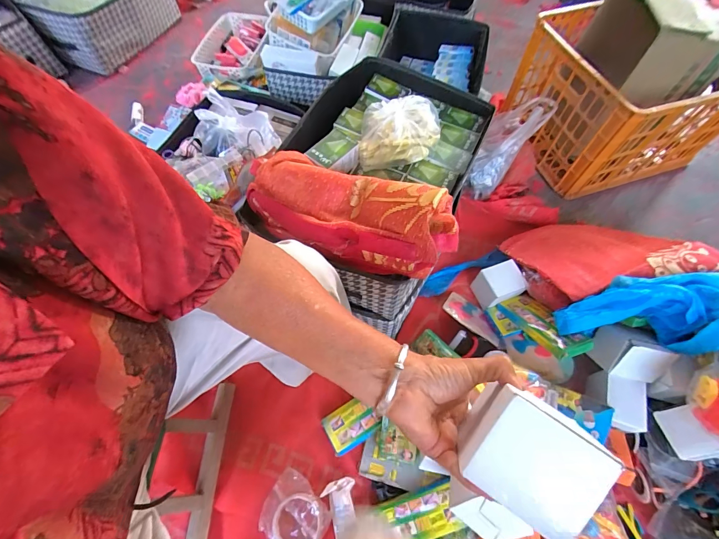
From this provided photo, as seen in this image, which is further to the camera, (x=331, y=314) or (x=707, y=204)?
(x=707, y=204)

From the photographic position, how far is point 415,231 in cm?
44.3

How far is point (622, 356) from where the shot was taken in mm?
644

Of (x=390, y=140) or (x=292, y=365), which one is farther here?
(x=390, y=140)

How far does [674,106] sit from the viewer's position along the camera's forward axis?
774 mm

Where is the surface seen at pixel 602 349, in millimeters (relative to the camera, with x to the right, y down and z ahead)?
(499, 164, 707)

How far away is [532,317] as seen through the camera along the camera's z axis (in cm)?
72.0

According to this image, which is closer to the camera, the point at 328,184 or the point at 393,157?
the point at 328,184

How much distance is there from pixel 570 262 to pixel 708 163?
0.756m

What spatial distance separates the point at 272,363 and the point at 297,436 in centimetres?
32.9

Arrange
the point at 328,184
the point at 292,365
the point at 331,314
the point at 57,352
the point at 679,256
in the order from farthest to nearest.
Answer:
the point at 679,256, the point at 328,184, the point at 292,365, the point at 331,314, the point at 57,352

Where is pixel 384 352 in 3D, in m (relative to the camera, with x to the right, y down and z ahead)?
(0.021, 0.068, 0.282)

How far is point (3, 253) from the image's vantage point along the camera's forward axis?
0.460 ft

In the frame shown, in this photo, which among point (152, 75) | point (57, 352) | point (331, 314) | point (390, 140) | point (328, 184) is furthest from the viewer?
point (152, 75)

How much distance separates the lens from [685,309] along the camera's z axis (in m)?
0.617

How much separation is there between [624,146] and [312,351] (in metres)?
0.945

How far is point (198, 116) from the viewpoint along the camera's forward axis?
0.707 meters

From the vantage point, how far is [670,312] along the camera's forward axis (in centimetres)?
63.6

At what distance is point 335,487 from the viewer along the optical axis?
63.0 cm

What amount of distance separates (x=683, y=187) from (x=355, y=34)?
108.9cm

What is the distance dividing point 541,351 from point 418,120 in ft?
1.776

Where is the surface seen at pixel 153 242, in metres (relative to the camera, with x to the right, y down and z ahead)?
(-0.129, -0.017, 0.217)

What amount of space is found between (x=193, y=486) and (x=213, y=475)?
65 millimetres
